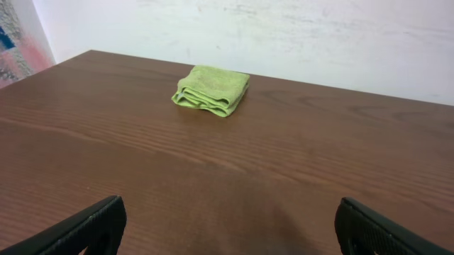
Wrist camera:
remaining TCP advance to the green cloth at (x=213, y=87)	379mm.
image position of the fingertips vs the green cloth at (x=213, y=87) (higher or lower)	Lower.
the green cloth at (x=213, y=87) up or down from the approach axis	Down.
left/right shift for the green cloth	31mm left.
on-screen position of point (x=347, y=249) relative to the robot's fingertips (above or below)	Below.
